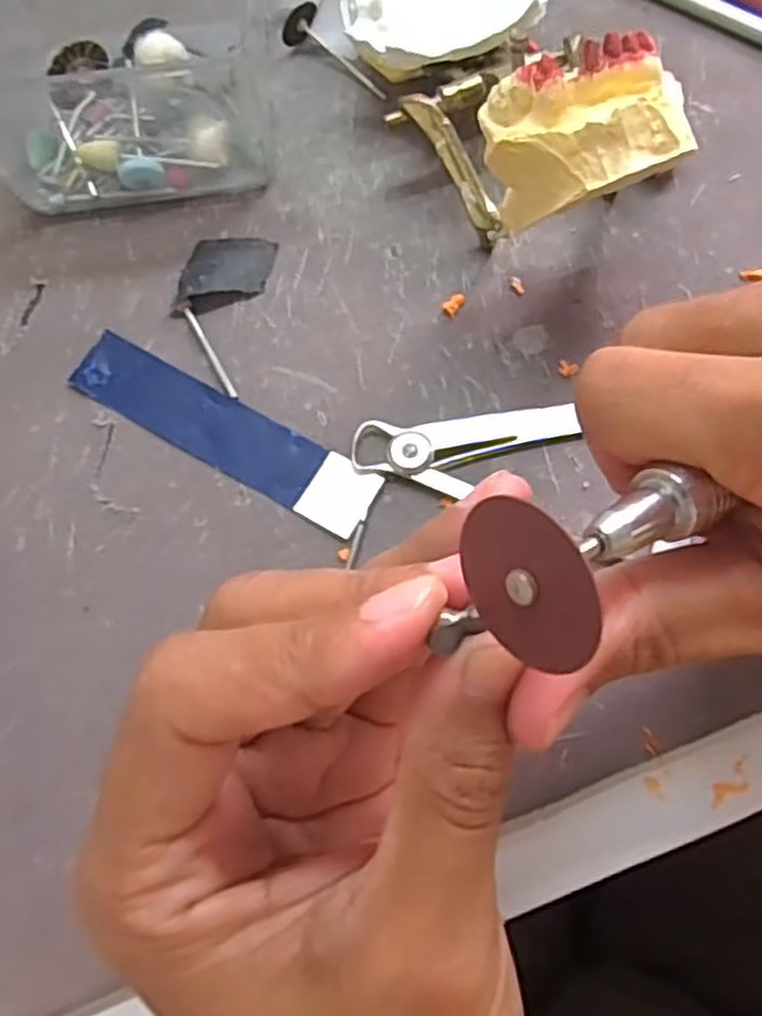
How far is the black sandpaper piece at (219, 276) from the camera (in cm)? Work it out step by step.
Endpoints: (177, 283), (276, 258)
True size ≈ 3.3 cm
Apparent size = √((276 - 177)² + (283 - 258)²) = 102 px
Focal length ≈ 810 px
Depth = focal length × true size / apparent size = 810 × 3.3 / 102 = 26.2 cm
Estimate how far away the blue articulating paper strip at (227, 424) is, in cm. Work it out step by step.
Endpoints: (85, 355), (366, 513)
True size ≈ 9.7 cm
Apparent size = √((366 - 85)² + (513 - 355)²) = 322 px
Depth = focal length × true size / apparent size = 810 × 9.7 / 322 = 24.4 cm
